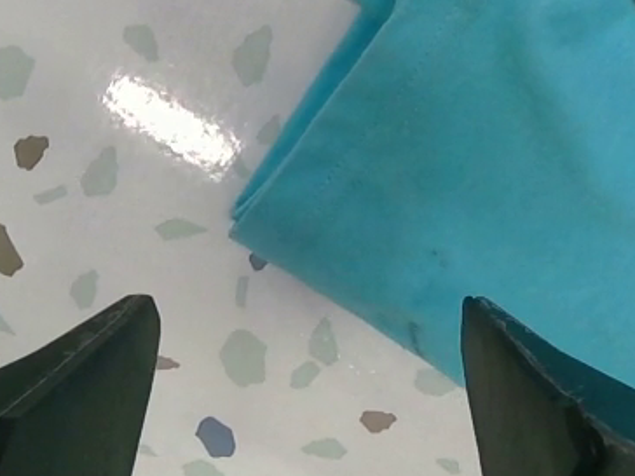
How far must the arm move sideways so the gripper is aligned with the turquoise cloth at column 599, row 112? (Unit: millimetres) That's 78mm right.
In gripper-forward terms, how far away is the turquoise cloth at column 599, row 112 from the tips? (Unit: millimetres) That'd be 59mm.
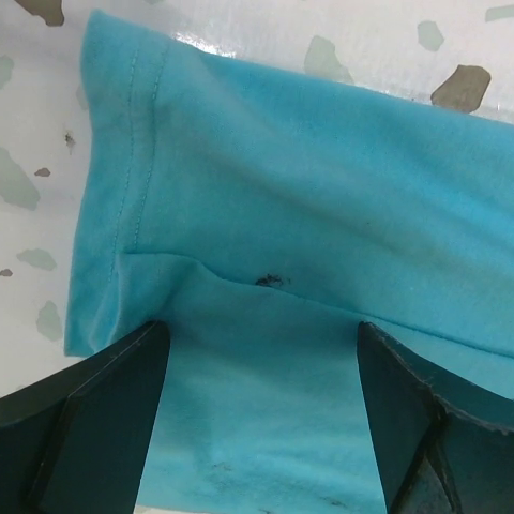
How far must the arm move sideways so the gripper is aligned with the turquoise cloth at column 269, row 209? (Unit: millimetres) That's 3mm right.
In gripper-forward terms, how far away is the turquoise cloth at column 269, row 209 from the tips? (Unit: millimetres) That'd be 27mm.
